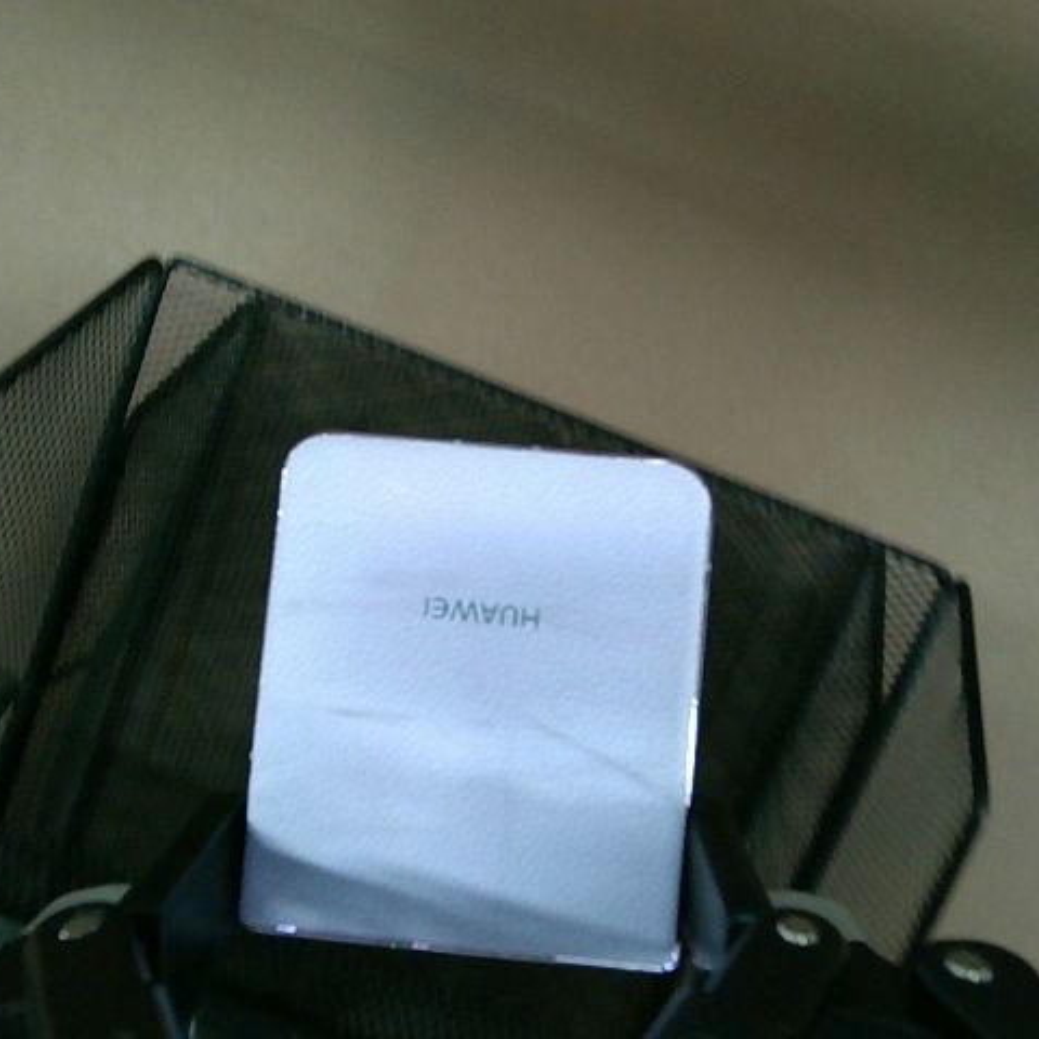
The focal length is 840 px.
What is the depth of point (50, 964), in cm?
10.2
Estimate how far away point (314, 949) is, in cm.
20.1
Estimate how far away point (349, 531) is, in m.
0.145
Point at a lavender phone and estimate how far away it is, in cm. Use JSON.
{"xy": [479, 715], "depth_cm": 14.1}
